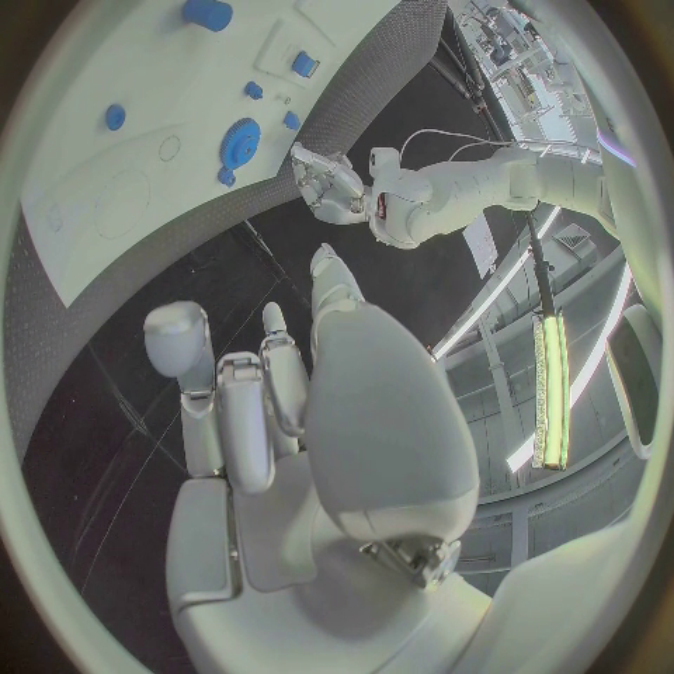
**Depth-wise, the surface at [169, 412] or the surface at [298, 245]: which comes first?**
the surface at [169, 412]

**Depth-wise, the surface at [173, 232] or the surface at [448, 242]: which comes first?**
the surface at [173, 232]

**Depth-wise, the surface at [480, 311] or the surface at [223, 204]: which comes first?**
the surface at [223, 204]

**Checking: how far is the surface at [287, 302] from my camera right now, in centimetres?**
approximately 100.1cm

**what is distance between the surface at [298, 245] and the surface at [169, 412]
Answer in centimetres.**
approximately 88.8cm

